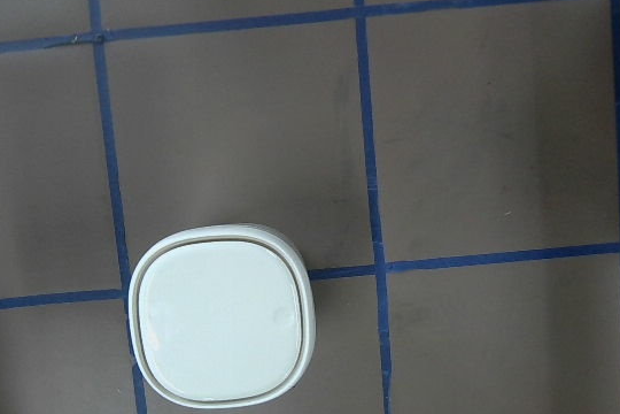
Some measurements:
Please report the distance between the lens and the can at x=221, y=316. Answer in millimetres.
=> 388 millimetres.
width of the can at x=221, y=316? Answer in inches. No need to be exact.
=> 5 inches.
